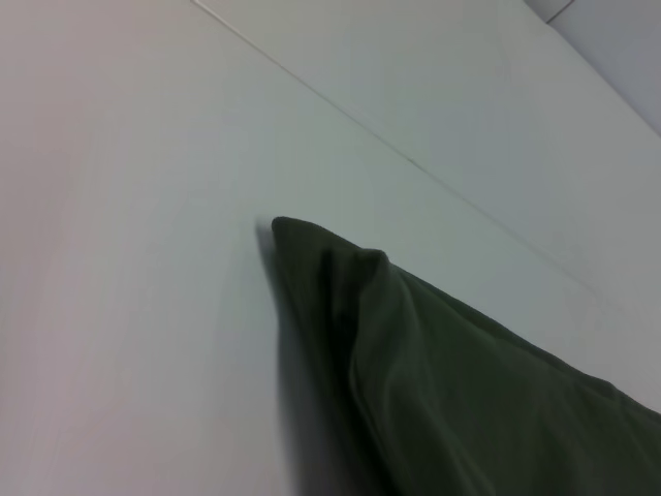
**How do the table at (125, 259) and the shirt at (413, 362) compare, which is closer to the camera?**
The nearer one is the table.

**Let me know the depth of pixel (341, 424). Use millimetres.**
Roughly 212 millimetres.

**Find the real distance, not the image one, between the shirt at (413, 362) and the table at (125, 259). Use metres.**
0.118 metres or so.

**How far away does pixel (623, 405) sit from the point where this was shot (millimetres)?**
Looks like 367 millimetres.

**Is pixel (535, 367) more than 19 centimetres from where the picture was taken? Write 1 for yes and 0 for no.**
1

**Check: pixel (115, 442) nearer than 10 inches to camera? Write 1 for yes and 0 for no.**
1

